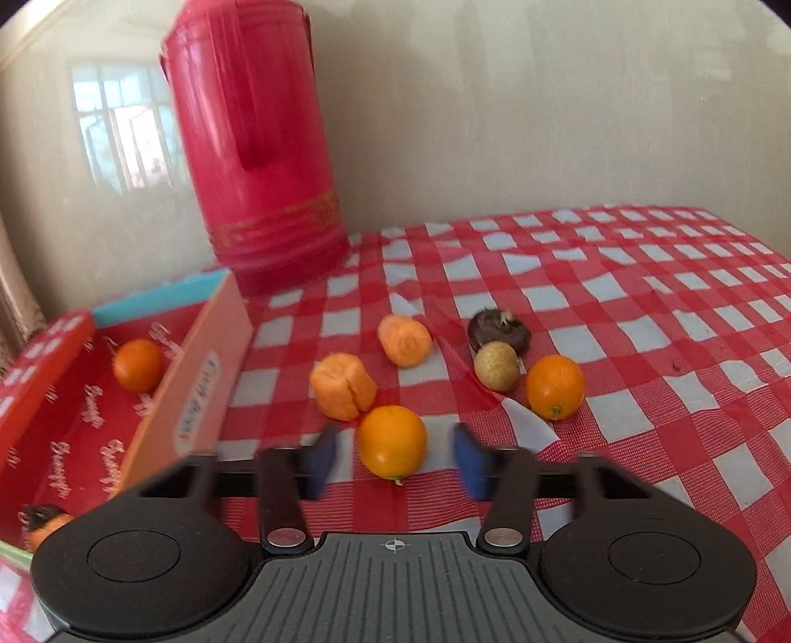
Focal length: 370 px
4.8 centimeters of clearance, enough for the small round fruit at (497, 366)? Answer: yep
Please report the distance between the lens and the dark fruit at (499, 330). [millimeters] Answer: 213 millimeters
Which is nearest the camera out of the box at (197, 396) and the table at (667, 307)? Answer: the box
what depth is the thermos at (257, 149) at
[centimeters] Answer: 26.1 centimeters
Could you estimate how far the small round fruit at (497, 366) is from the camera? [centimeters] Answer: 18.8 centimeters
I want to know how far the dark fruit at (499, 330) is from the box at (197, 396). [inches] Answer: 7.0 inches
